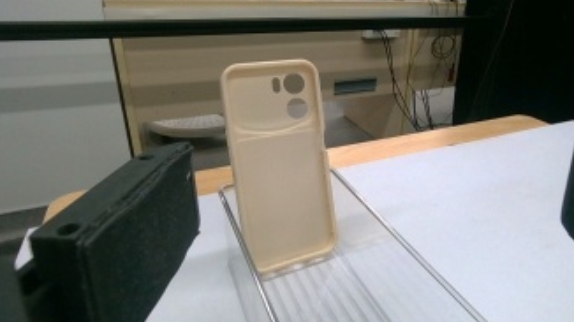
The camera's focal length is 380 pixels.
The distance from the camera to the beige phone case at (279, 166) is 0.319m.
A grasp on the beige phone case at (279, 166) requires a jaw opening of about 0.080m.
